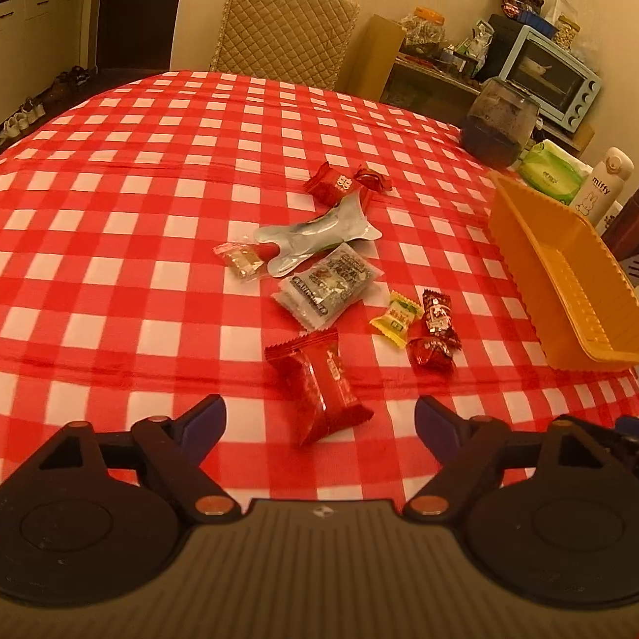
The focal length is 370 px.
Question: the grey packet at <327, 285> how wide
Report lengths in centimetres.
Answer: 4.1 centimetres

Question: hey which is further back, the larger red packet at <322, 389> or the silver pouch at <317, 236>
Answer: The silver pouch

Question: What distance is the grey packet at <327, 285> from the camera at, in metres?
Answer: 0.263 metres

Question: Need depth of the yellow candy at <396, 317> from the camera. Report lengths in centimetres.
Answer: 27.6 centimetres

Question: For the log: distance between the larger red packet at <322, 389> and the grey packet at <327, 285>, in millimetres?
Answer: 85 millimetres

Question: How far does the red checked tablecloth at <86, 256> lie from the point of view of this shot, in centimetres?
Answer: 24.6 centimetres

